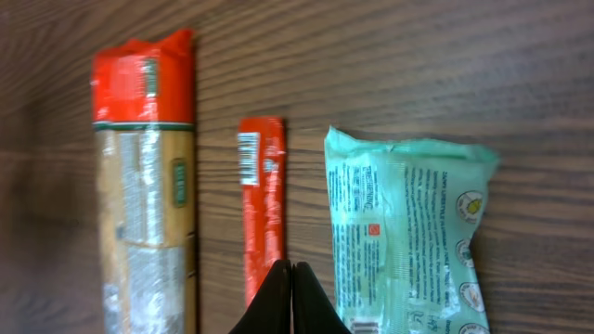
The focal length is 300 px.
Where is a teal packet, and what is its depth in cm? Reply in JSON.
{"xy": [406, 186], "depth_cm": 13.9}
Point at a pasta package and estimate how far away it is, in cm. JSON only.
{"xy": [143, 70], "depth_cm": 19.2}
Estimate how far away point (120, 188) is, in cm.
20.5
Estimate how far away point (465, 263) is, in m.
0.133
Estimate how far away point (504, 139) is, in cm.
13.7
